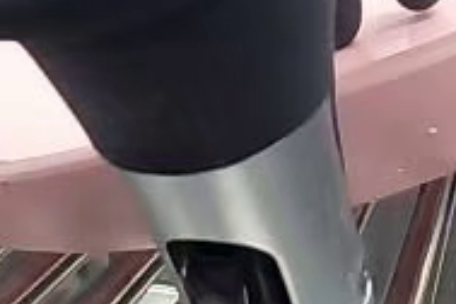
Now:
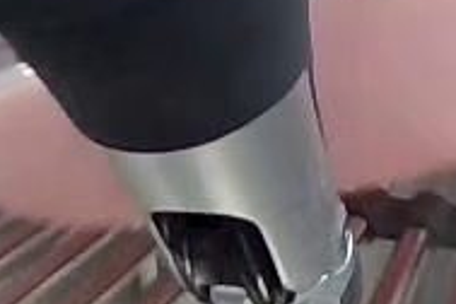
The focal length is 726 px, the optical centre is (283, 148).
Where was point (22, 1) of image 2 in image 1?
on the gripper
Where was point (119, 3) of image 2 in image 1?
on the gripper
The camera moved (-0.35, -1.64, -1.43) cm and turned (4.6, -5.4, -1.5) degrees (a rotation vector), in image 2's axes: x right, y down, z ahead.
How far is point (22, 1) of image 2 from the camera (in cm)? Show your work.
Same point in image 1: it moves with the camera, so can't triangulate
Depth ≈ 4.6 cm
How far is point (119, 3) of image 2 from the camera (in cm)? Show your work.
Same point in image 1: it moves with the camera, so can't triangulate
Depth ≈ 4.8 cm
